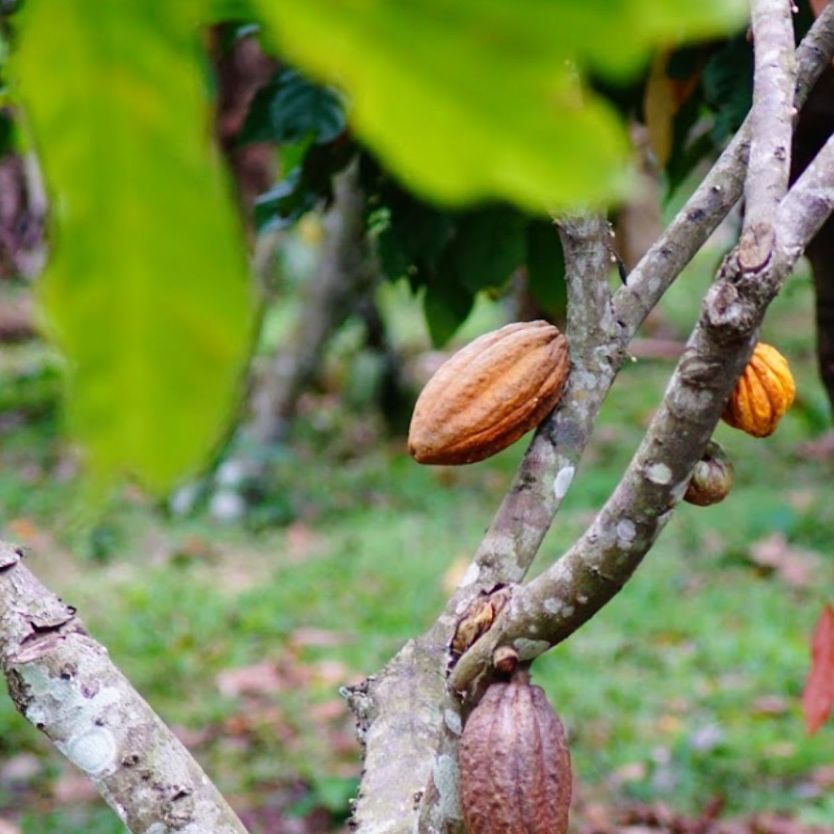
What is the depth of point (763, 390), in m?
2.722
